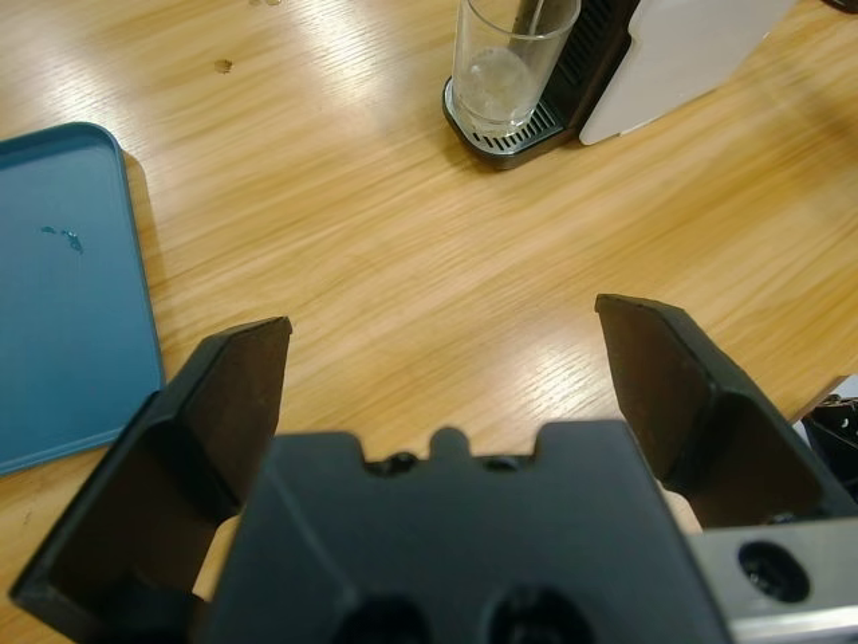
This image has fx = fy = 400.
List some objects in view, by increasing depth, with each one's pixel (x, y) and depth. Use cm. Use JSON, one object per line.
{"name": "clear glass cup", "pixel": [507, 51], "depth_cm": 23.2}
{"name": "black white coffee machine", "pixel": [622, 66], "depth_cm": 26.0}
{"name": "blue tray", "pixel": [79, 352], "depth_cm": 26.4}

